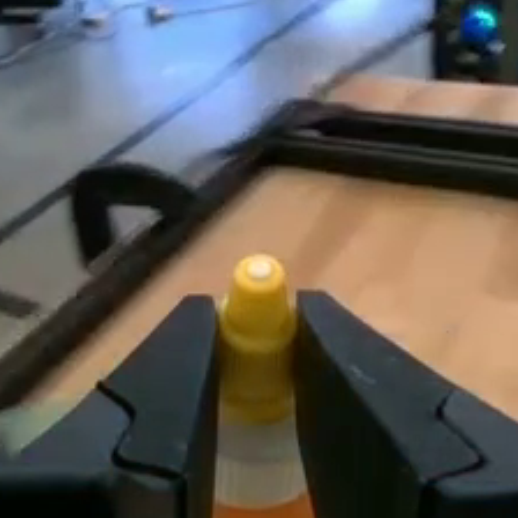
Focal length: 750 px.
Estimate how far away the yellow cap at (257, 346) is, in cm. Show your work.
Actual size ~ 2.2 cm
Opposite edges: (257, 255), (257, 422)
Apparent size = 422 - 255 = 167 px
Distance = focal length * actual size / apparent size = 750 * 2.2 / 167 = 9.9 cm
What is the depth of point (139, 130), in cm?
276.9
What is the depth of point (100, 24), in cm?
404.4
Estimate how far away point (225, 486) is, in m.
0.10
